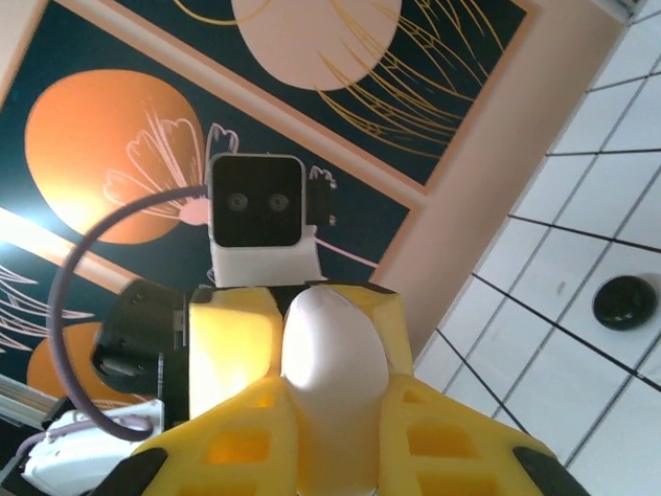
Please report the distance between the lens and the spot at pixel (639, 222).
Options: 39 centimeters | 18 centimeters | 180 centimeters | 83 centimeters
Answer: 39 centimeters
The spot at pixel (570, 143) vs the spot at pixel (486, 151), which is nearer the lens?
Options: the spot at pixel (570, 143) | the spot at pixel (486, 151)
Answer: the spot at pixel (570, 143)
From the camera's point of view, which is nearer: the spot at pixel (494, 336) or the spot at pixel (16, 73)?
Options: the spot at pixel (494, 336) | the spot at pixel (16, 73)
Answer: the spot at pixel (494, 336)
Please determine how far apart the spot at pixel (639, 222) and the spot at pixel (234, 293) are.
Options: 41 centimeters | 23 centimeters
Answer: 41 centimeters
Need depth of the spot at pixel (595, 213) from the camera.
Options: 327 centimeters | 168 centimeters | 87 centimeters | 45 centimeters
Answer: 45 centimeters
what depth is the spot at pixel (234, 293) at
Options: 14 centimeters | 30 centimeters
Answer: 14 centimeters
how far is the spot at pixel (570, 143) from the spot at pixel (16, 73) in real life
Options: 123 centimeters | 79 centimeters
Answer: 79 centimeters
